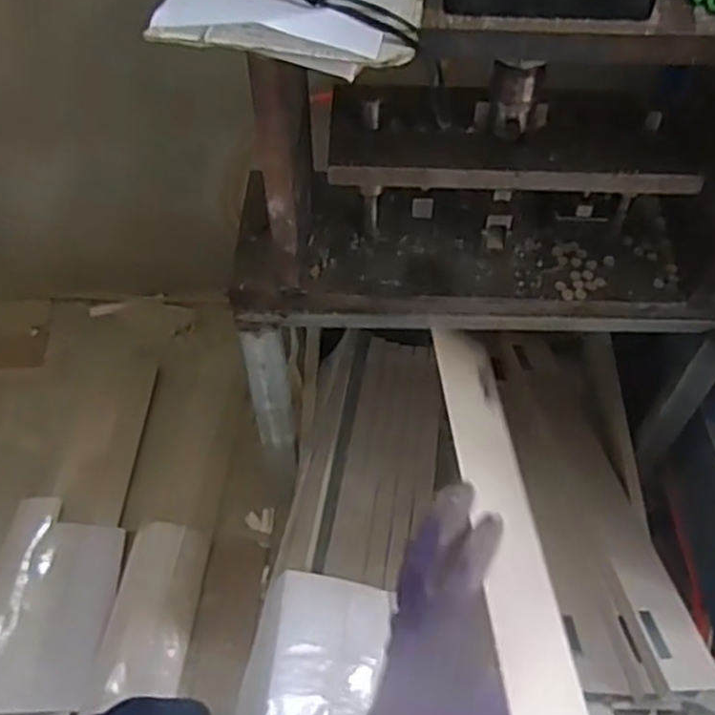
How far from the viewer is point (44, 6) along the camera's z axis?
0.852 meters

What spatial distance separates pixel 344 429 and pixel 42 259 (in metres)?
0.627

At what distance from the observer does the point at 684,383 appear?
817 mm

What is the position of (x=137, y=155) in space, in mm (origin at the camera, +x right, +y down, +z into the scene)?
(-310, -286, 1082)

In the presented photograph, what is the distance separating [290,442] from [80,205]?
520mm

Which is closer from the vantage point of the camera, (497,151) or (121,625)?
(497,151)

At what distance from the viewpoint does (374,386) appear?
1017 mm

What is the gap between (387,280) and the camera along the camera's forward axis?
734 mm

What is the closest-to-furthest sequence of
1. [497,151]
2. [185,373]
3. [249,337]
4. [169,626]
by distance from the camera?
[497,151] → [249,337] → [169,626] → [185,373]

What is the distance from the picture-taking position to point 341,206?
0.779 m

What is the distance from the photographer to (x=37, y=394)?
3.918 ft

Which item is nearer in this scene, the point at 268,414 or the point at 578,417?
the point at 268,414

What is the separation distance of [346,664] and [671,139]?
54.1 centimetres

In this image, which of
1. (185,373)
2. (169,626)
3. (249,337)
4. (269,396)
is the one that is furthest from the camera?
(185,373)

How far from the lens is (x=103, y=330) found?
125.4 centimetres

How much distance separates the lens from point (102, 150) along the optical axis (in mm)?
1071

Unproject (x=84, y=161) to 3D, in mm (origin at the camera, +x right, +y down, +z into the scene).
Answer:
(-386, -278, 1089)

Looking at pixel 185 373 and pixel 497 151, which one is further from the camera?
pixel 185 373

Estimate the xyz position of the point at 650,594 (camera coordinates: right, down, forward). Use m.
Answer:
(0.305, 0.246, 0.793)

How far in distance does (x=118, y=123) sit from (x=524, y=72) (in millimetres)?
638

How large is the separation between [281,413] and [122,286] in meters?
0.546

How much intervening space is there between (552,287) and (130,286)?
0.805m

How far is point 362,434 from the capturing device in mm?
947
